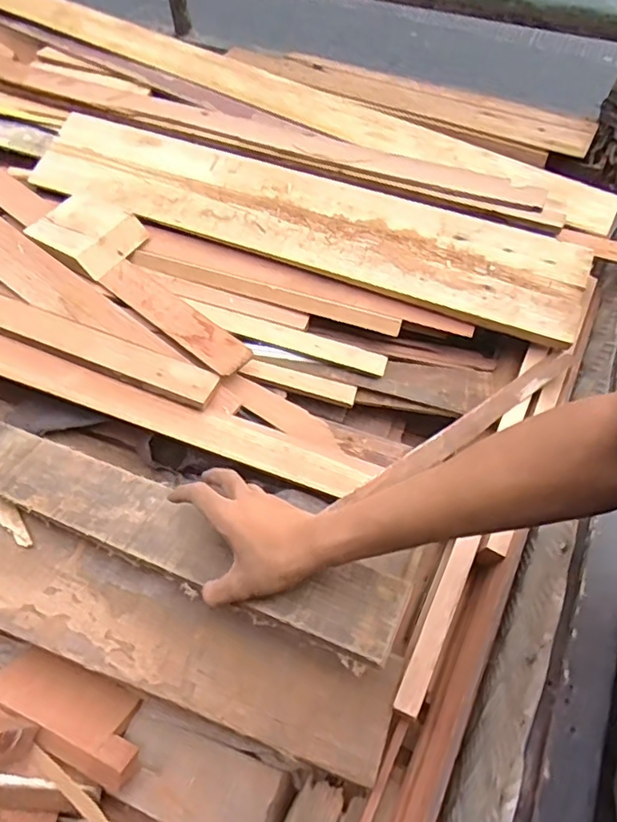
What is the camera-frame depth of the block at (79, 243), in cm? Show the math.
Edges: (25, 228), (148, 236)
Actual size across the view ≈ 15.7 cm
Size in pixels = sqrt((148 - 25)^2 + (236 - 228)^2) = 123 px
Focal length ≈ 580 px
Depth = focal length * actual size / size in pixels = 580 * 15.7 / 123 = 74.0 cm
